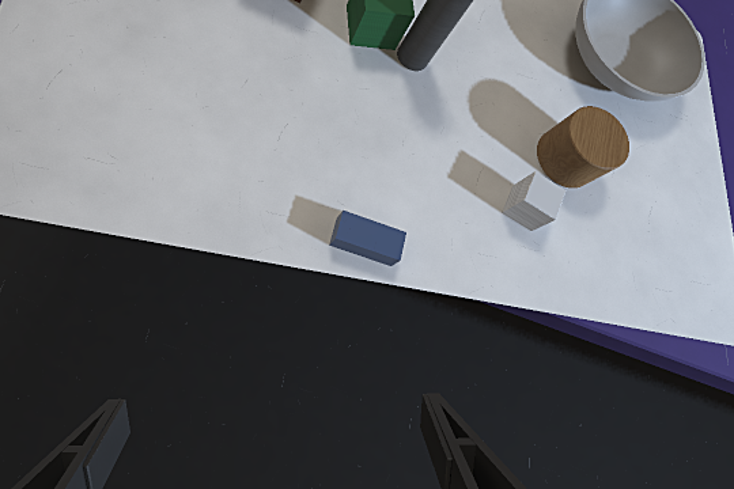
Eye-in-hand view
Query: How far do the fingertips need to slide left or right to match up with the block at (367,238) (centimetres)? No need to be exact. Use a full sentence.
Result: The TCP must translate sideways to align with the block at (367,238), by 5 centimetres to the right.
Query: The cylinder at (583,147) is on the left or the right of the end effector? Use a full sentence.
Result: In the photo, the cylinder at (583,147) is found to the right of the gripper.
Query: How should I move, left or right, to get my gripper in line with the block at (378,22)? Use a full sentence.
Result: Relative to the gripper, the block at (378,22) is on the right.
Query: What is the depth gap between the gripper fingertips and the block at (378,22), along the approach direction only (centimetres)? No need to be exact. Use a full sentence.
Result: Looking down the gripper's axis, the fingertips are behind the block at (378,22) by 28 centimetres.
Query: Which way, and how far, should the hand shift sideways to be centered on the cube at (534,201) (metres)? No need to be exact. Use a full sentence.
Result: The left/right displacement of the cube at (534,201) relative to the tool tip is 0.17 metres to the right.
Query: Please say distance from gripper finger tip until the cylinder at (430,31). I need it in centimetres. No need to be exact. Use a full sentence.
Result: The cylinder at (430,31) sits 31 centimetres from the gripper's fingertips.
